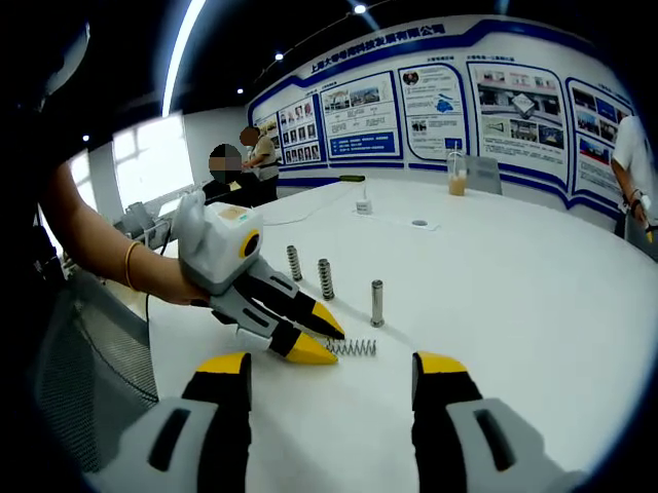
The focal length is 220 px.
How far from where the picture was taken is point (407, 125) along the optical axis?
1903mm

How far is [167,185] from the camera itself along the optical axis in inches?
131.10

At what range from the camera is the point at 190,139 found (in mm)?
3370

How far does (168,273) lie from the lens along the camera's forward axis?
0.163 meters

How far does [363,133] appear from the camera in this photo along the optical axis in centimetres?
234.1

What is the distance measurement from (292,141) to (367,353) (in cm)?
378.4

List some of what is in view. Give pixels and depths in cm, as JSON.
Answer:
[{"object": "cup", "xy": [457, 172], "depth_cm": 69.5}, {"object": "spring", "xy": [352, 347], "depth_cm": 20.5}]

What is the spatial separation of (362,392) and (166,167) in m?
4.972

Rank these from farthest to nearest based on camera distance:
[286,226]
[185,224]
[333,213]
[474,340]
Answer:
[333,213] → [286,226] → [474,340] → [185,224]

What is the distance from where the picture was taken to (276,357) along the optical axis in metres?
0.208

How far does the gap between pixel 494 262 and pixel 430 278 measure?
14.4 cm

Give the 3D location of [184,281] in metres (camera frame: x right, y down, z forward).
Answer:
(-0.139, 0.026, 0.167)

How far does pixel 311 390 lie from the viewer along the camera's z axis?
0.170 meters

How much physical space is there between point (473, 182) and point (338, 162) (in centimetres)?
193.0

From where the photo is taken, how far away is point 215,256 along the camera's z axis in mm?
148

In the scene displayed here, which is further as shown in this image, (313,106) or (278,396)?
(313,106)

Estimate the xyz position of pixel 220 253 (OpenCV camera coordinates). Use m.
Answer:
(-0.085, -0.001, 0.149)

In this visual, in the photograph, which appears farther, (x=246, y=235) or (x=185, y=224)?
(x=246, y=235)
